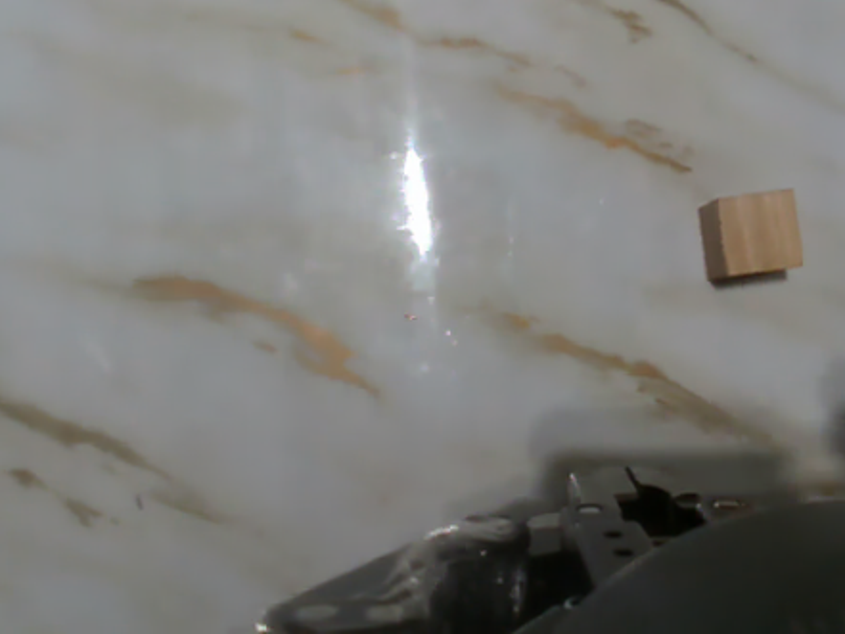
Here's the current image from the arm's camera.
**Quick check: width of the small block at 748,223? I need it in millimetres.**
36 mm

